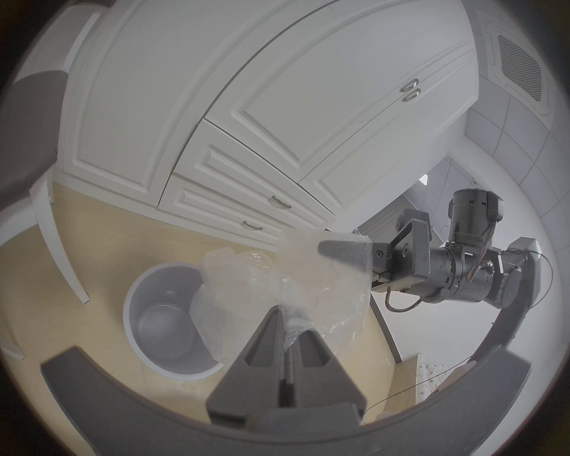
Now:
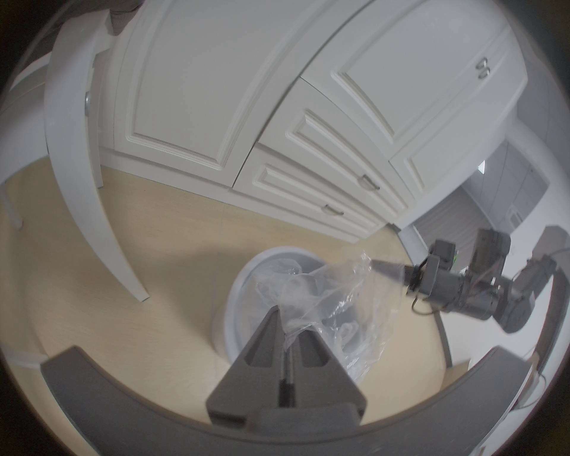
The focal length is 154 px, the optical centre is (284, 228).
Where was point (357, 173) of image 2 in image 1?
[266, 195]
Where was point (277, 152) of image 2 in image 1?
[191, 179]
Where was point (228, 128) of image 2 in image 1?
[150, 160]
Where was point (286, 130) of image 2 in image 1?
[195, 162]
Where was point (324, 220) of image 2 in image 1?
[246, 234]
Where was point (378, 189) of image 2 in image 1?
[291, 207]
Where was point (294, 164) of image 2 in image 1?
[207, 188]
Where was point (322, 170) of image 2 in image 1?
[232, 193]
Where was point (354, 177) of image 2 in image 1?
[265, 199]
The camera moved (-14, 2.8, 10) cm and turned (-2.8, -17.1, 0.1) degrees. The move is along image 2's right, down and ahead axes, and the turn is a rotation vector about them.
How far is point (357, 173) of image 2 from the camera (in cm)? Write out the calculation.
Same point in image 1: (266, 195)
Lens distortion: too large to triangulate
Depth by eye ≈ 46.3 cm
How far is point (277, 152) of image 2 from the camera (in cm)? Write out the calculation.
Same point in image 1: (191, 179)
Lens distortion: too large to triangulate
Depth by eye ≈ 39.3 cm
